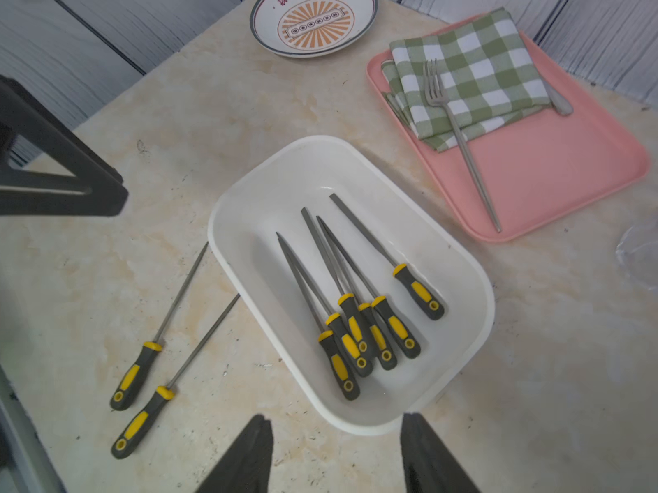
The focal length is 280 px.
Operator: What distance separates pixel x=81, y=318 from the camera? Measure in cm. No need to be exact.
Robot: 31 centimeters.
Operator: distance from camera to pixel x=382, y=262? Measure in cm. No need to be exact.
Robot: 29 centimeters.
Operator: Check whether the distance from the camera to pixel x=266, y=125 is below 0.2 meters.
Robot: No.
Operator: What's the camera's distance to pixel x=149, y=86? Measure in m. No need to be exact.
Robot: 0.46 meters.
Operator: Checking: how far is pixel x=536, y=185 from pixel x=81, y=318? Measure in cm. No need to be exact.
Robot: 52 centimeters.
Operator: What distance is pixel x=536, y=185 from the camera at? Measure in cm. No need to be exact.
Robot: 30 centimeters.
